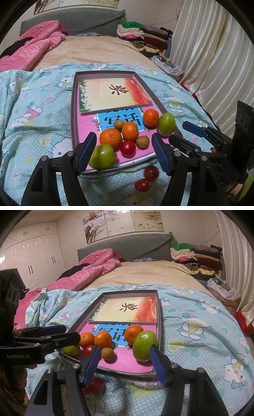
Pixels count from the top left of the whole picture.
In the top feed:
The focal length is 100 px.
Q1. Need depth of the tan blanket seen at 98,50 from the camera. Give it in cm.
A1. 59

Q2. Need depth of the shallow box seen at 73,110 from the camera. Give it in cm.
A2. 19

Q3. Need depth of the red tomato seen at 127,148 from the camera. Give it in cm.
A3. 16

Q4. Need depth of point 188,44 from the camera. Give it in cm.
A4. 110

